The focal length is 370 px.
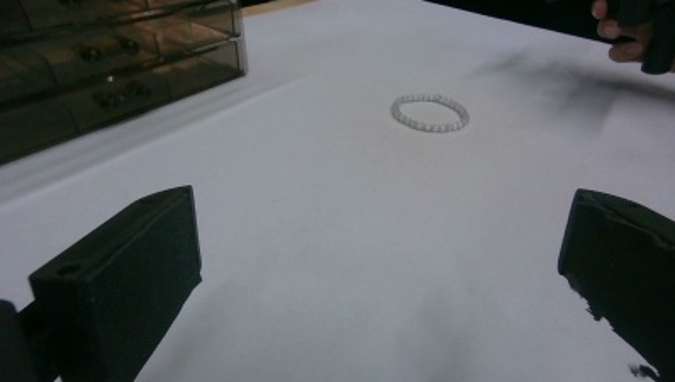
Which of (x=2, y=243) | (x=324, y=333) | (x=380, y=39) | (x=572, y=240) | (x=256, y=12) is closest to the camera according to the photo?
(x=572, y=240)

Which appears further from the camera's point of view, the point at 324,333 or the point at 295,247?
the point at 295,247

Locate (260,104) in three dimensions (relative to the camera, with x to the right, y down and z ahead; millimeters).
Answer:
(-65, -73, 312)

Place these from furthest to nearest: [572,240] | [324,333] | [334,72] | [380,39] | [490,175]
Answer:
[380,39], [334,72], [490,175], [324,333], [572,240]

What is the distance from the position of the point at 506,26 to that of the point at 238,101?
0.45m

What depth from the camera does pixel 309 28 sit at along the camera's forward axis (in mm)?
479

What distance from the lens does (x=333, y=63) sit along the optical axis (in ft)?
1.28

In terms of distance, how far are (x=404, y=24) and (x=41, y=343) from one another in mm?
548

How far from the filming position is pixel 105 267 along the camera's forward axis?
6.1 cm

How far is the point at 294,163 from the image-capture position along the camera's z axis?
251 mm

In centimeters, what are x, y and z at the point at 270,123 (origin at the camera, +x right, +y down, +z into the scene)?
(-5.2, -5.3, 28.9)

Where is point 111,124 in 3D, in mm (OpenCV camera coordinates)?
(-165, -48, 270)

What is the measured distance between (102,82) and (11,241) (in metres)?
0.12

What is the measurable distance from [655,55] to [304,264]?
395 millimetres

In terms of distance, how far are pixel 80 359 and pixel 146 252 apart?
0.065 ft

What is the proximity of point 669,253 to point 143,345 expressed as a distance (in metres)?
0.09

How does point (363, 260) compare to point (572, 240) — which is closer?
point (572, 240)

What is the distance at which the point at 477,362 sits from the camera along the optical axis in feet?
0.50

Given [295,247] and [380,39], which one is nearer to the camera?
[295,247]

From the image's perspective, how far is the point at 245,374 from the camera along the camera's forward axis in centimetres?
14.4

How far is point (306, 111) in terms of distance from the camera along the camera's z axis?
0.31 m

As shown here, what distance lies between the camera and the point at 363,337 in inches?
6.25

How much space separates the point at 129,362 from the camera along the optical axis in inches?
2.61
